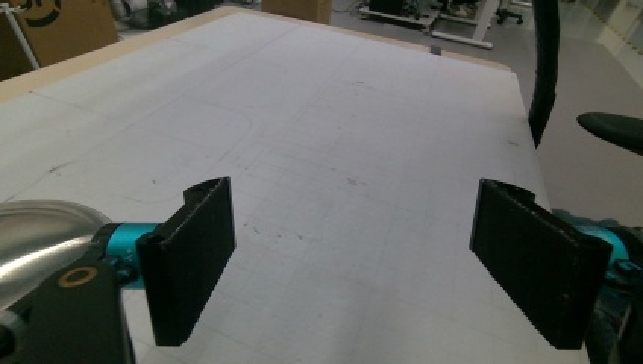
Question: Given 10 centimetres, is the surface at <184, 293> nearer the camera than that?
Answer: yes

Question: Given 10 centimetres, is the surface at <372, 175> nearer the camera than that?
Answer: no

Question: Given 16 centimetres, is the surface at <31, 185> nearer the camera than that?
Answer: no

